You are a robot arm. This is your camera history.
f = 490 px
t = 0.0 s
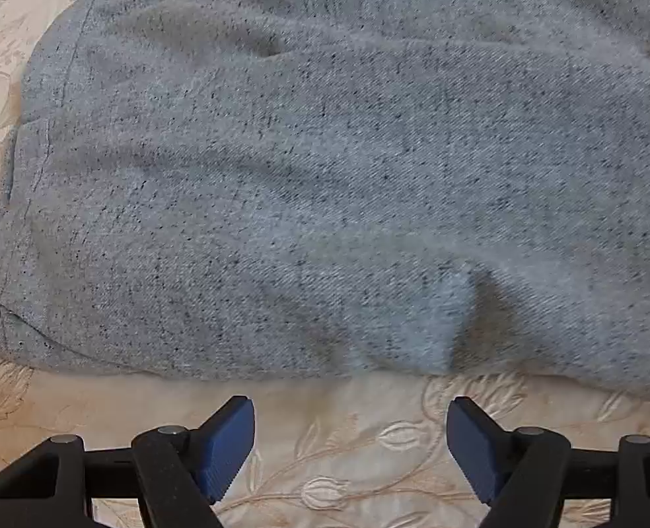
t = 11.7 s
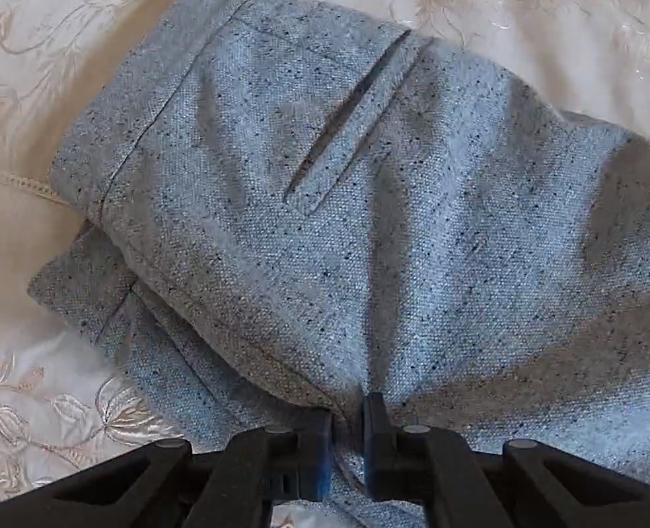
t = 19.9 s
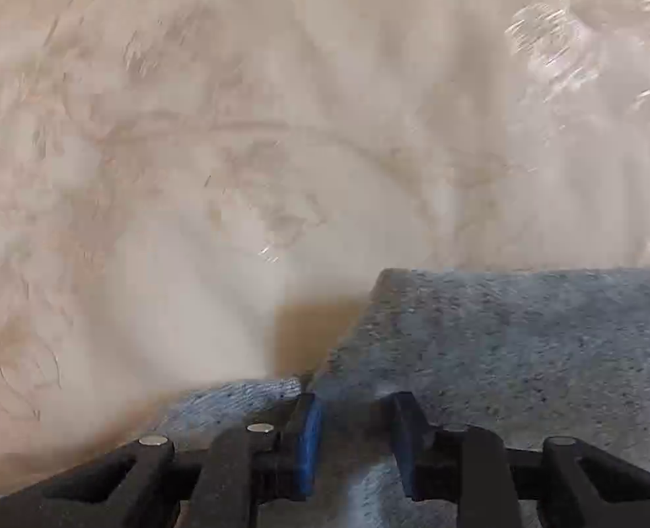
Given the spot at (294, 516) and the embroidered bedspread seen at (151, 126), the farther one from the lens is the embroidered bedspread seen at (151, 126).
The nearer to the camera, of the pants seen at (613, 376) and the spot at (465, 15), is the pants seen at (613, 376).
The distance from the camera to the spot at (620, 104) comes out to 178 mm.
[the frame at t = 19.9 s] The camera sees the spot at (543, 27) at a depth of 199 mm.
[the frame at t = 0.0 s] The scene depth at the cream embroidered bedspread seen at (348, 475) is 187 mm.
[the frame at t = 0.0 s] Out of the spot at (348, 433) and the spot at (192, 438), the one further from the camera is the spot at (348, 433).
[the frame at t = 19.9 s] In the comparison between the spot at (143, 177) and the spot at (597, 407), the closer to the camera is the spot at (597, 407).
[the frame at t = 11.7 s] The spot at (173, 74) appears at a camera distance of 186 mm.
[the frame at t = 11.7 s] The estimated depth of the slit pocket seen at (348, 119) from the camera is 173 mm.
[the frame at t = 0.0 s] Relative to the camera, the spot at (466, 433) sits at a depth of 118 mm.
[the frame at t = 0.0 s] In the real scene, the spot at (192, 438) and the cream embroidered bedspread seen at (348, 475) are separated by 102 mm, point to point.
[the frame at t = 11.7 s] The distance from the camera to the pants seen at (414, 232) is 158 mm.
